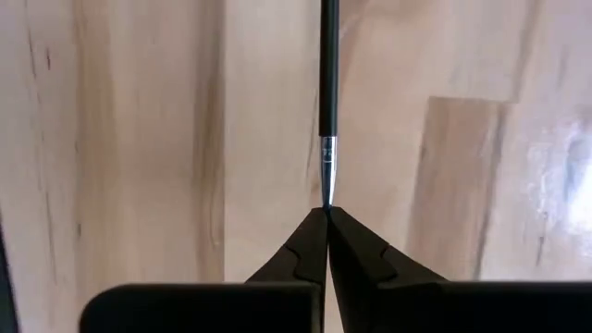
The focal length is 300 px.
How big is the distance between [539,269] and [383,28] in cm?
15.2

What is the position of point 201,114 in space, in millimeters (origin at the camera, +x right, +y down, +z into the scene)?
(-42, -22, 125)

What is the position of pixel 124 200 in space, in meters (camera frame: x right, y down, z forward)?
(-0.078, 0.015, 0.130)

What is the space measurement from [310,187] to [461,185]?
7.4 centimetres

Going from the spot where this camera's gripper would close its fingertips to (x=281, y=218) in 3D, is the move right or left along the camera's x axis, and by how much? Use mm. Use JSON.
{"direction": "left", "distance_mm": 20}

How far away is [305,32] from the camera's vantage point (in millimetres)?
121

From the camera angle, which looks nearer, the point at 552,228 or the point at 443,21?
the point at 443,21

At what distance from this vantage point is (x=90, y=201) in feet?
0.423

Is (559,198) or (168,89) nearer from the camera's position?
(168,89)

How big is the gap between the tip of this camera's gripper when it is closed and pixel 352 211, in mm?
35

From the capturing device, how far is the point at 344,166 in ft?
0.447

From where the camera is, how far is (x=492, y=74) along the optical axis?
13.3 cm

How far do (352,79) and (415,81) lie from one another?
0.094 ft

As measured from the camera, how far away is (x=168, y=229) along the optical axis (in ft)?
0.444

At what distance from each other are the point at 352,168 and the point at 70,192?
0.404 ft

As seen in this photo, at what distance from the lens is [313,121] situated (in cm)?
13.0

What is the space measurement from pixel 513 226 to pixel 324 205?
113 millimetres

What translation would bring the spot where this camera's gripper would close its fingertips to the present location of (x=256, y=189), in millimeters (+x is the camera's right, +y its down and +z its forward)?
(-31, -8, 26)

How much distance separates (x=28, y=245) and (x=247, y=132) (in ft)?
0.360

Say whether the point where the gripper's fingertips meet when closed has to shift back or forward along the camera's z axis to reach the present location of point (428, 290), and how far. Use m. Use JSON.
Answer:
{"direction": "back", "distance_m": 0.071}

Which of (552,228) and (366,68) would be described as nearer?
(366,68)

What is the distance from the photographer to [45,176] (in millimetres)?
124

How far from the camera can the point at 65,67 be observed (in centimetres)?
11.6

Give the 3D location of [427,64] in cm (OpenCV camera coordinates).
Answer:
(5.5, -4.4, 12.9)

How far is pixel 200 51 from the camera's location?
119mm
